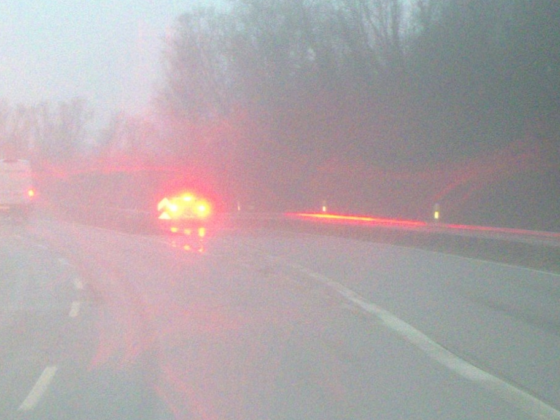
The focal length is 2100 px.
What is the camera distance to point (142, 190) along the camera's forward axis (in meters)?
74.0

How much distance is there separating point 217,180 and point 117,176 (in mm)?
3506

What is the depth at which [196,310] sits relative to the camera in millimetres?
74013

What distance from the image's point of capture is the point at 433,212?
6122 cm

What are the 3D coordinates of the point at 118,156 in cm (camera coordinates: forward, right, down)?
(7396, -568, -187)

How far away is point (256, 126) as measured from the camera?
7411 centimetres

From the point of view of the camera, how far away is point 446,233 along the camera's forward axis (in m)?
61.4

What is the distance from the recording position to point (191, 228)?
74.1 meters

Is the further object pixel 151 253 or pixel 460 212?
pixel 151 253

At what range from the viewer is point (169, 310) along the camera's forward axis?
7392cm

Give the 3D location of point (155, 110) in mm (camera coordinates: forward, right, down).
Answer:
(73971, -4369, -3487)

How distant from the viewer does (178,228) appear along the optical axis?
74015 mm

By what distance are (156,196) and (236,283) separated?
4151mm

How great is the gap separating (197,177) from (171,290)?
4.07 meters

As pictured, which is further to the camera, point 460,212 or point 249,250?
point 249,250

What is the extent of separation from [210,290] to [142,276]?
8.01 ft

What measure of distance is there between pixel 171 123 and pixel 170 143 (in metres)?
0.70

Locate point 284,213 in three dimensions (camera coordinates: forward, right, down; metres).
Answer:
(74.15, 0.16, 0.14)

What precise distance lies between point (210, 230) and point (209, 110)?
4194mm

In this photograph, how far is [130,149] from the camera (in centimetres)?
7395

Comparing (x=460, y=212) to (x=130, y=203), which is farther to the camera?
(x=130, y=203)
